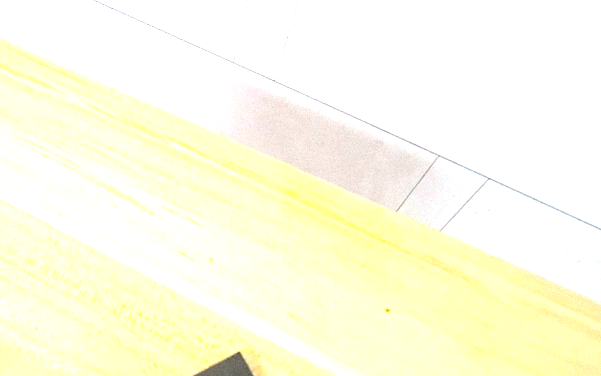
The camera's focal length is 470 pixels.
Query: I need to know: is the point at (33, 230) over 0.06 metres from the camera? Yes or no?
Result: yes
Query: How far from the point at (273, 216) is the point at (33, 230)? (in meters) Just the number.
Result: 0.07
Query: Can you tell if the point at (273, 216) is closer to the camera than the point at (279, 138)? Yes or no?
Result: yes
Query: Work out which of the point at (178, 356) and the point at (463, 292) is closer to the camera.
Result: point at (178, 356)
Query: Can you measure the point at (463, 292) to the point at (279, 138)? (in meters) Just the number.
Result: 0.30
